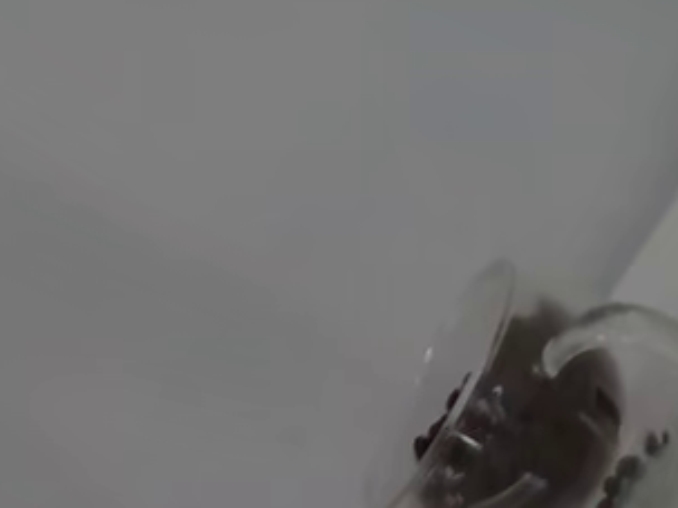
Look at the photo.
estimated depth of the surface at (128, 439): 61.3 centimetres
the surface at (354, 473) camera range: 61.5 centimetres
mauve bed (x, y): mauve bed not found
